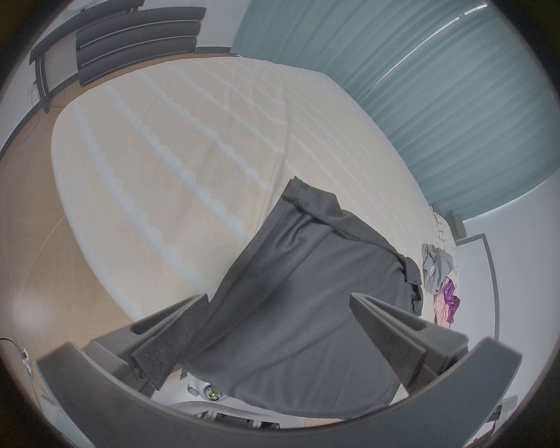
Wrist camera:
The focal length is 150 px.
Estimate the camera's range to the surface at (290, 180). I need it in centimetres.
Roughly 23.2 centimetres from the viewpoint.
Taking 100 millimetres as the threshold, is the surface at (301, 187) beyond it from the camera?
yes
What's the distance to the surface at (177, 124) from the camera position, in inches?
Close to 7.2 inches.
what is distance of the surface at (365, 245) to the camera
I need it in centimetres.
29.0 centimetres.
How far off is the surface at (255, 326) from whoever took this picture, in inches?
Roughly 5.9 inches from the viewpoint.
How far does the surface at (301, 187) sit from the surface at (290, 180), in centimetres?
Roughly 2.2 centimetres.
